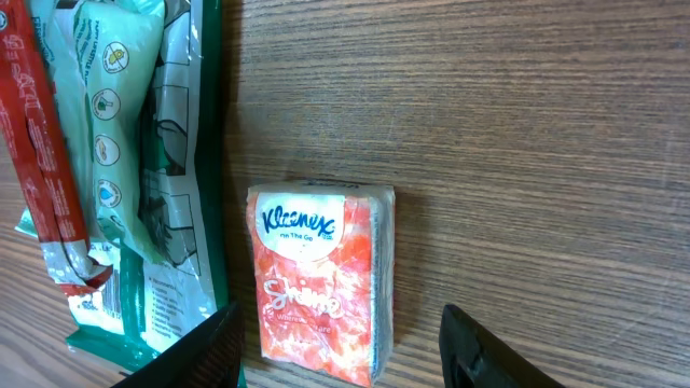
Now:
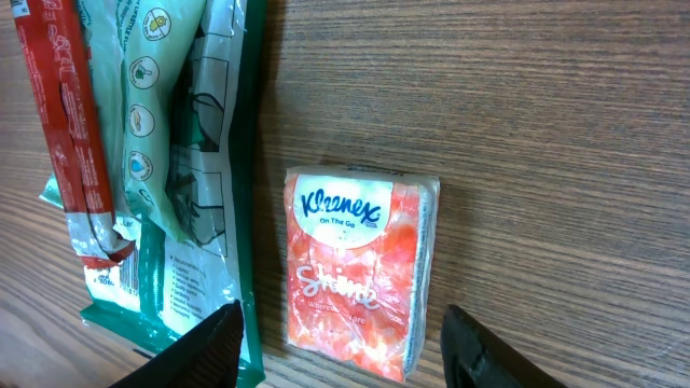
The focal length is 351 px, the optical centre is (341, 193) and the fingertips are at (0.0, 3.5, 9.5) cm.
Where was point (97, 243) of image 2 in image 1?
[73, 270]
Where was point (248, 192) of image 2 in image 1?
[218, 211]
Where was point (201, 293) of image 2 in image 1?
[180, 312]
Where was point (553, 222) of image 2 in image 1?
[501, 223]
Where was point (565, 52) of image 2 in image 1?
[497, 62]
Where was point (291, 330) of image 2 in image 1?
[264, 343]
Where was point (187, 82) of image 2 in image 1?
[151, 109]
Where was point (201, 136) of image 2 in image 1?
[166, 161]
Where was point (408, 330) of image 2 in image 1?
[370, 336]
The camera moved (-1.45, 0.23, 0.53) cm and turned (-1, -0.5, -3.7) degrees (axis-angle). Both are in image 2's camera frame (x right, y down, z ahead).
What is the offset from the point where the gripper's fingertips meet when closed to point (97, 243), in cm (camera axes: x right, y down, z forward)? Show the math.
Same point in image 1: (73, 270)
Lens distortion: small
Corrected for the turn = (73, 270) rotated by (1, 0.5, 3.7) degrees = (75, 246)
Shift in x = 75 − 97 = -22 px
Pixels from centre = 75 − 341 = -266 px
Depth = (focal length × move right − pixels from centre × move ahead) / shift = (351 × (-1.45) − (-266) × 0.53) / (-22) = (-508.95 − (-140.98)) / (-22) = -367.97 / (-22) = 16.7 cm
Right of the camera ≈ -11.8 cm
Down from the camera ≈ 2.4 cm
Offset = (right, down, depth) − fingertips = (-11.8, 2.4, 16.7) − (0.0, 3.5, 9.5) = (-11.8, -1.1, 7.2) cm
If I closed now, would that point be between the fingertips? no
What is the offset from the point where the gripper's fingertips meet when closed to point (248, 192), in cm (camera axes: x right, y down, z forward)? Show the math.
Same point in image 1: (218, 211)
Lens distortion: small
Corrected for the turn = (218, 211) rotated by (1, 0.5, 3.7) degrees = (221, 197)
Shift in x = 221 − 248 = -27 px
Pixels from centre = 221 − 341 = -120 px
Depth = (focal length × move right − pixels from centre × move ahead) / shift = (351 × (-1.45) − (-120) × 0.53) / (-27) = (-508.95 − (-63.6)) / (-27) = -445.35 / (-27) = 16.5 cm
Right of the camera = (x − centre x) × depth / focal length = (248 − 341) × 16.5 / 351 = -4.4 cm
Down from the camera = (y − centre y) × depth / focal length = (192 − 193) × 16.5 / 351 = 0.0 cm
Offset = (right, down, depth) − fingertips = (-4.4, 0.0, 16.5) − (0.0, 3.5, 9.5) = (-4.4, -3.5, 7.0) cm
If I closed now, would that point be between the fingertips? no
